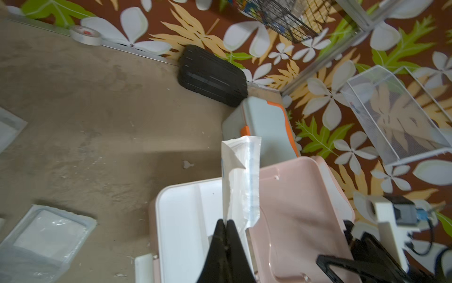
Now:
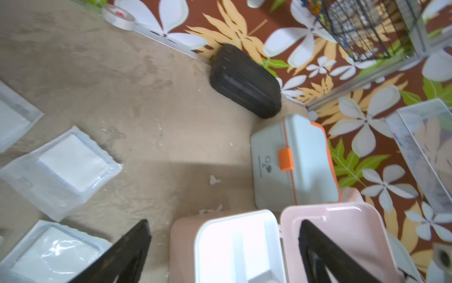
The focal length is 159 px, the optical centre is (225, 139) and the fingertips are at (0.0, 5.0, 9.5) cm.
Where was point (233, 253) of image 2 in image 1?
[193, 211]
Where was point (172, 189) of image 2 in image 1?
[149, 175]
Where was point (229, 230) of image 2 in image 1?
[189, 194]
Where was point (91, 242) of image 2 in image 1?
[78, 220]
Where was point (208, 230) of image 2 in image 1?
[167, 193]
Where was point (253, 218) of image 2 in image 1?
[211, 183]
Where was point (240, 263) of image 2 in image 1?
[200, 217]
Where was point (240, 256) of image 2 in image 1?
[200, 212]
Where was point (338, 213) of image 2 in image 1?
[287, 170]
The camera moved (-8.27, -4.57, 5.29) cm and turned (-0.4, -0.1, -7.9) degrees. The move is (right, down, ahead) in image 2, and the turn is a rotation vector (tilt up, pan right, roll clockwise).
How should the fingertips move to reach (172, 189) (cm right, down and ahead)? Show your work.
In image 1: (149, 175)
Lens distortion: small
With the camera's turn undone = (149, 175) rotated by (0.4, 0.1, 7.9) degrees = (145, 163)
Parallax in x = 145 - 172 = -27 px
Pixels from centre = 145 - 225 = -80 px
Depth = (focal length * move right - pixels from centre * move ahead) / parallax = (159 * (-8.27) - (-80) * 5.29) / (-27) = (-1314.93 - (-423.2)) / (-27) = -891.73 / (-27) = 33.0 cm
Right of the camera ≈ -10.9 cm
Down from the camera ≈ 9.7 cm
Offset = (right, down, depth) - fingertips = (-10.9, 9.7, 33.0) - (0.0, 5.0, 9.5) = (-10.9, 4.7, 23.5) cm
Would the fingertips close on that exact spot? no
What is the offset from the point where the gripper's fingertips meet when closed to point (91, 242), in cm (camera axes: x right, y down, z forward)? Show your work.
In image 1: (78, 220)
Lens distortion: small
With the camera's turn undone = (78, 220) rotated by (0.4, 0.1, 7.9) degrees = (69, 198)
Parallax in y = 198 - 242 = -44 px
Pixels from centre = 198 - 139 = 59 px
Depth = (focal length * move down - pixels from centre * move ahead) / parallax = (159 * (-4.57) - 59 * 5.29) / (-44) = (-726.63 - 312.11) / (-44) = -1038.74 / (-44) = 23.6 cm
Right of the camera ≈ -20.0 cm
Down from the camera ≈ 14.3 cm
Offset = (right, down, depth) - fingertips = (-20.0, 14.3, 23.6) - (0.0, 5.0, 9.5) = (-20.0, 9.3, 14.1) cm
Would the fingertips close on that exact spot? no
